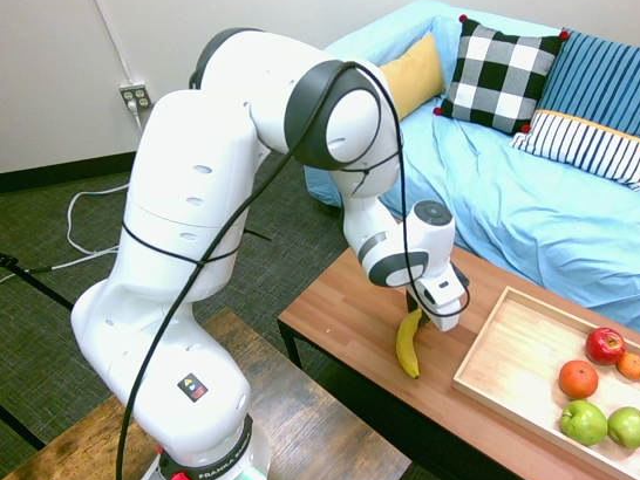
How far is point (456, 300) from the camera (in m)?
0.911
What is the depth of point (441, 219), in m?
0.803
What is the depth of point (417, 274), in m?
0.816
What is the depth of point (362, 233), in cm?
83.4
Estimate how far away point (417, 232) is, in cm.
80.1
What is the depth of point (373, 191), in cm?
61.8
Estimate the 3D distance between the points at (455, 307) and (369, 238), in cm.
22.7
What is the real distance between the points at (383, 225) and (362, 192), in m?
0.216
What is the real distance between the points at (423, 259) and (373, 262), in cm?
8.6
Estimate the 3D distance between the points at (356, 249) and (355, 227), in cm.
4.0
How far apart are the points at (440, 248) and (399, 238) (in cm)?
8.0
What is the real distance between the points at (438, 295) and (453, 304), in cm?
4.2
